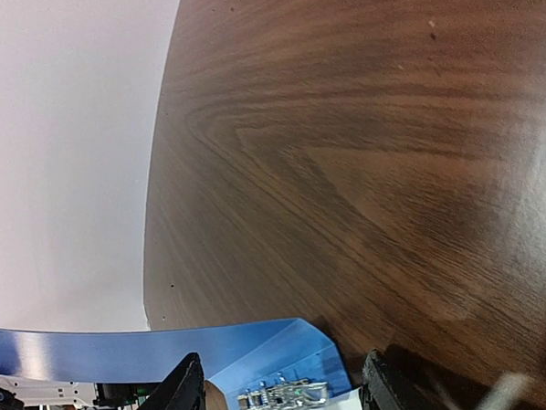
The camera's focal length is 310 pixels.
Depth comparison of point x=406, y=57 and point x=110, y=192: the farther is point x=110, y=192.
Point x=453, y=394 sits 0.071 m from the camera.
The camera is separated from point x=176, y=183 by 0.355 m.
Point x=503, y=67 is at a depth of 0.063 m.
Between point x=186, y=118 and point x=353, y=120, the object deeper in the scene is point x=186, y=118.
